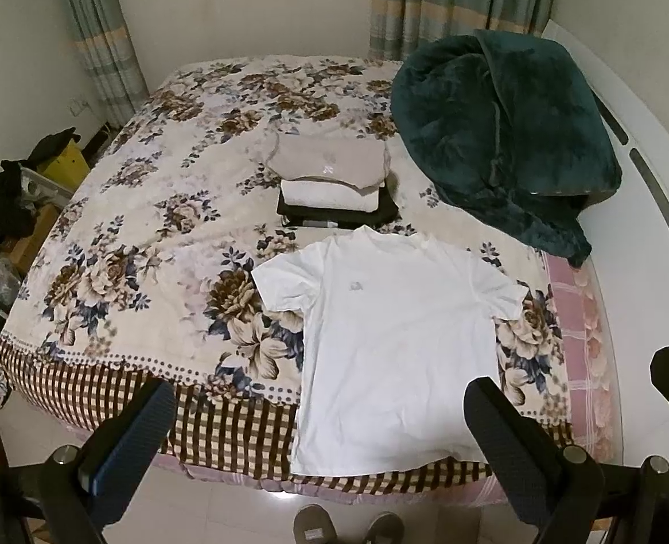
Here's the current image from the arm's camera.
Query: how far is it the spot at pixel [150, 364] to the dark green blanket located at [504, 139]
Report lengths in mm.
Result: about 1134 mm
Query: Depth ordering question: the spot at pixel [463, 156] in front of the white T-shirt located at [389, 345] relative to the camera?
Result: no
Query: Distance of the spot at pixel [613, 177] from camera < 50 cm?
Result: no
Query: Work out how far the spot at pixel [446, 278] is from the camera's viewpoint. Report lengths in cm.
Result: about 84.7 cm
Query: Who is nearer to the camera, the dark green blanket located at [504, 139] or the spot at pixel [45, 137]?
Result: the dark green blanket located at [504, 139]
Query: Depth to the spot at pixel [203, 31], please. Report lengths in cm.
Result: about 157.8 cm
